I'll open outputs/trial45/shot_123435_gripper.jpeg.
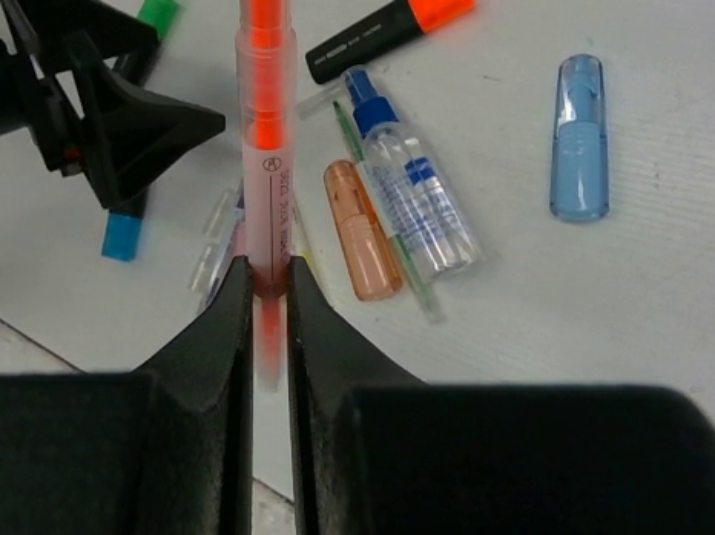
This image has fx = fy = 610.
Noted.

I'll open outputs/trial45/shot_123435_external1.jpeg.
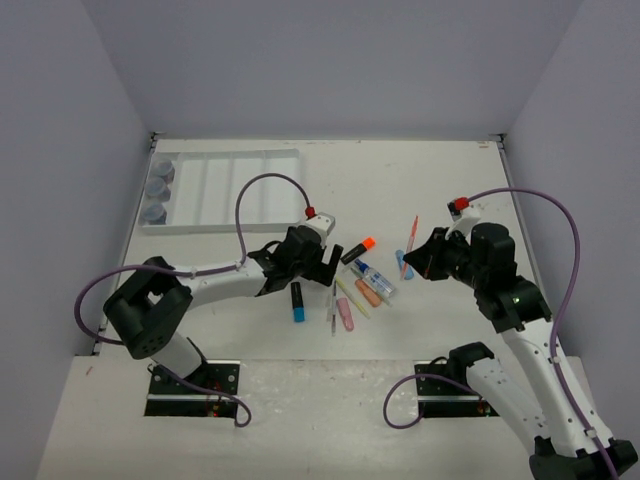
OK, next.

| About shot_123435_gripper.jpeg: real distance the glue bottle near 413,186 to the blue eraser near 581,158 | 8.4 centimetres |
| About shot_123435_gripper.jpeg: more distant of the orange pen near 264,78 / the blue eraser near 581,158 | the blue eraser |
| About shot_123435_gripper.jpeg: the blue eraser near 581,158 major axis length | 8.7 centimetres |
